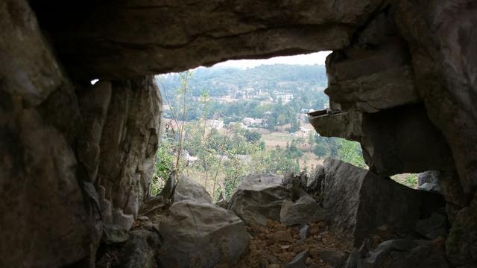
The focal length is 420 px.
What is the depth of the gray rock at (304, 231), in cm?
554.7
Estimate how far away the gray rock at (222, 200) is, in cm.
668.6
